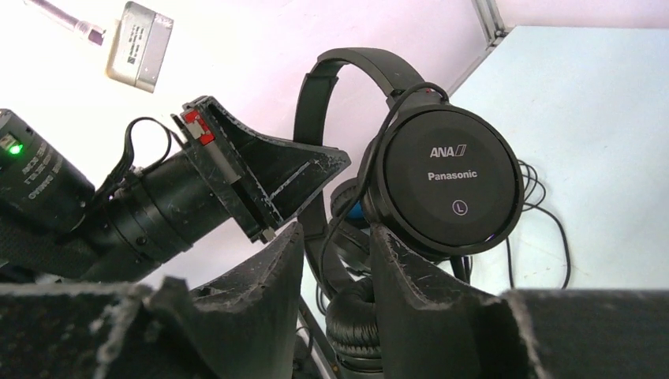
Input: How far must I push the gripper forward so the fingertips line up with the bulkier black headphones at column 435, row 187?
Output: 0.3 in
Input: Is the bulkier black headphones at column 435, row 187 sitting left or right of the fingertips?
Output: Right
